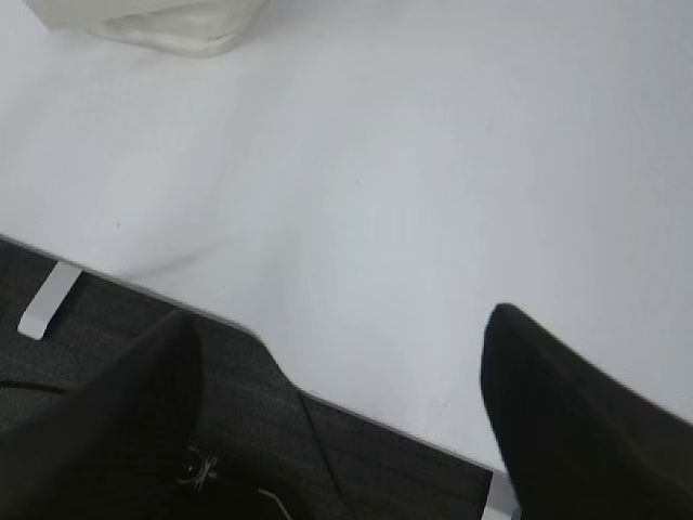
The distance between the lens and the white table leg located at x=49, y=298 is 1089mm.
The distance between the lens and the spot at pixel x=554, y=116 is 411mm.
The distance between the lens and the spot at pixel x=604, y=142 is 396mm.
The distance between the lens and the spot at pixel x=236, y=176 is 411mm.
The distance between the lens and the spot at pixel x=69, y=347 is 1047mm.
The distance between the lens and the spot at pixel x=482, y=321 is 341mm.
